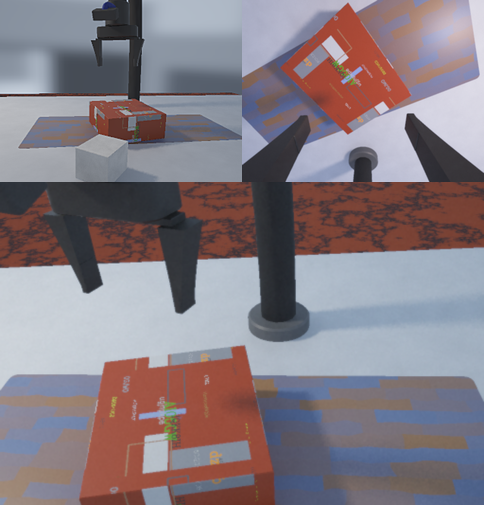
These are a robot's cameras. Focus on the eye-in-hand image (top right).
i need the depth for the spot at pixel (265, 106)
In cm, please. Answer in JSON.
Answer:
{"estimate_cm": 34.8}
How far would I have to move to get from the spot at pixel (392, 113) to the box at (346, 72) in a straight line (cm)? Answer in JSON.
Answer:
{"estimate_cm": 18.0}
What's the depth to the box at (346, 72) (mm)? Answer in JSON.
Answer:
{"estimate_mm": 235}
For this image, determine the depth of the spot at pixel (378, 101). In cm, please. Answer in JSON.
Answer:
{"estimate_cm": 25.6}
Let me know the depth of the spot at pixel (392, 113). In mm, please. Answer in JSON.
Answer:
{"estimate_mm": 346}
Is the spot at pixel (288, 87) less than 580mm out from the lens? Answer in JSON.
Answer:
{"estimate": true}
